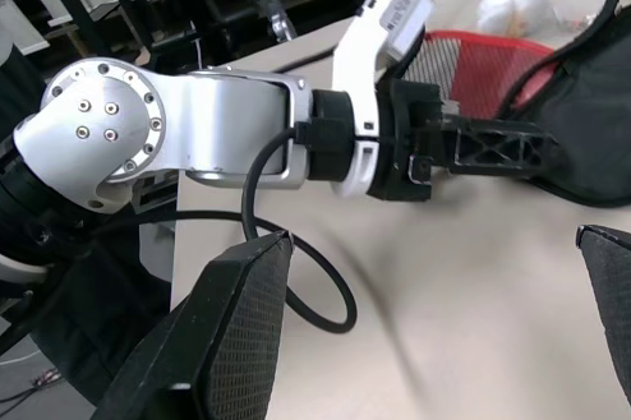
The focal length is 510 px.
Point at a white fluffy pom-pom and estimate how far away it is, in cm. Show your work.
Position in the image: (512, 9)
Edges: (478, 10), (549, 10)
Size in the image = 549 - 478 = 71 px
Real size ~ 5.9 cm
Depth = focal length * real size / size in the image = 510 * 5.9 / 71 = 42.4 cm
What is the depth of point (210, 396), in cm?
6.1
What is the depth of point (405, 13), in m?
0.266
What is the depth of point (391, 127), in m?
0.256
